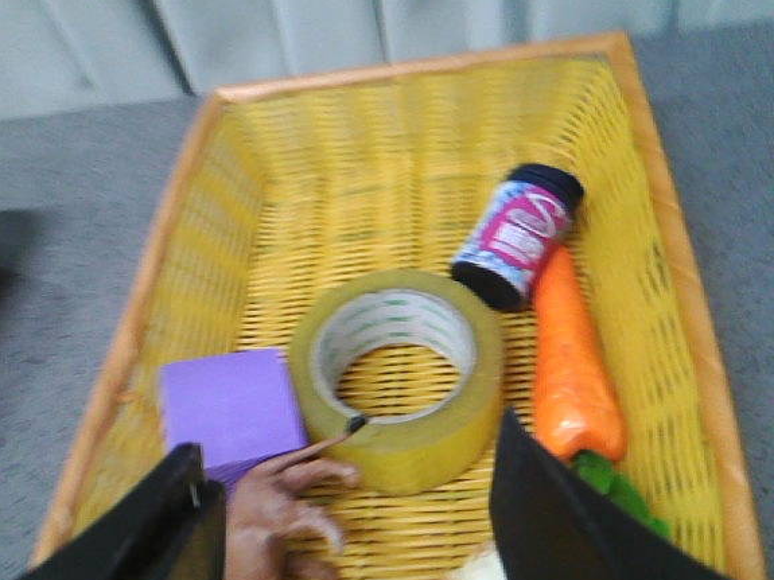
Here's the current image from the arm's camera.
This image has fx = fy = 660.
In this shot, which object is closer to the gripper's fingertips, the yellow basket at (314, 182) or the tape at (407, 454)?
The tape.
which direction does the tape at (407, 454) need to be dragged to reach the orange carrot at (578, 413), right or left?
Right.
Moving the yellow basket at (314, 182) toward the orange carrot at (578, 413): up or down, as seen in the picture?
Down.
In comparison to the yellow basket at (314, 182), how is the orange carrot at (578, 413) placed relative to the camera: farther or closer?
Closer.
